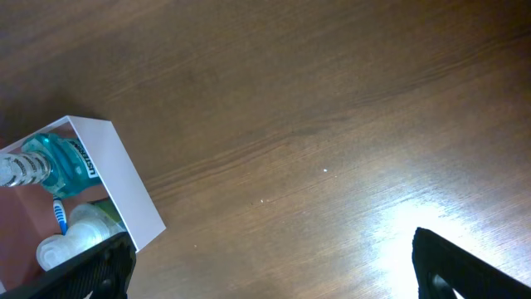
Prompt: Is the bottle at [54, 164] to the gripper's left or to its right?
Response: I'm going with left.

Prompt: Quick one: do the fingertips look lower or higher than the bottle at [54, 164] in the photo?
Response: In the photo, the fingertips appear lower than the bottle at [54, 164].

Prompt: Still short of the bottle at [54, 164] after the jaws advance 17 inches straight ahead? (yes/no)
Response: No

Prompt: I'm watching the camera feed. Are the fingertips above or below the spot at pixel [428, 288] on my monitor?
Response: The fingertips appear above the spot at pixel [428, 288] in the frame.

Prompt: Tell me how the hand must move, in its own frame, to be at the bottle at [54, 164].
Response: Move 8.8 inches left, 2.5 inches down and 7.0 inches forward.

